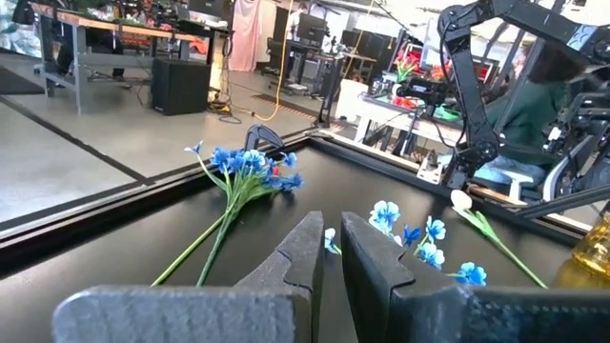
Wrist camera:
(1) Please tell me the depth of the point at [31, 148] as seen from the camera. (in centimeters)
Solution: 214.1
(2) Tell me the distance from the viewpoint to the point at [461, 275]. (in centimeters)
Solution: 38.0
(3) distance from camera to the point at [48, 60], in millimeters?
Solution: 3161
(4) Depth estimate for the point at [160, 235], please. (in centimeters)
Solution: 35.8
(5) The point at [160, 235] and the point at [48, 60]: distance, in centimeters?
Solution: 396.3
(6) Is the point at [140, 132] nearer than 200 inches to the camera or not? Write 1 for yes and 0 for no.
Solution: 1
